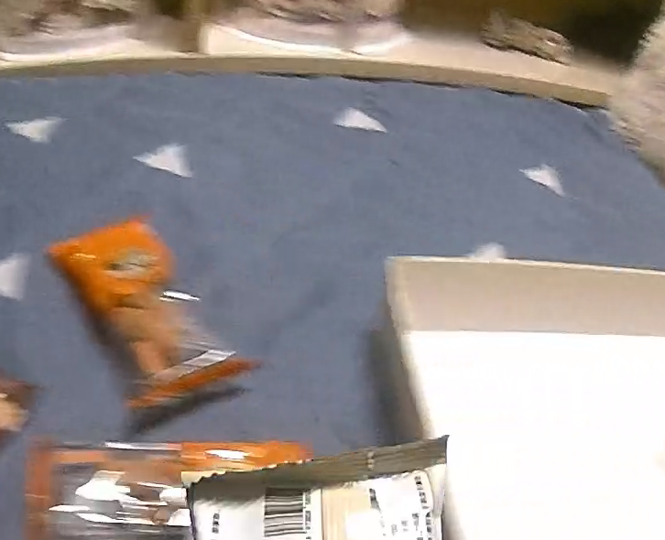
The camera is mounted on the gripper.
Depth of the tray at 585,290 from the viewer (millimetres)? Roughly is fine.
Answer: ~402 mm.
Using depth, how far is the blue quilt at 237,180 from the tray at 585,290 (millimetres)? Roughly is fine.
Answer: ~242 mm.
Camera distance of the blue quilt at 237,180 (millimetres)? Roughly is fine.
Answer: ~472 mm.
Say how far the spot at pixel 146,31 is from the orange packet at 127,299. Report lengths in millimetres. Roughly is fine.
Answer: ~385 mm.
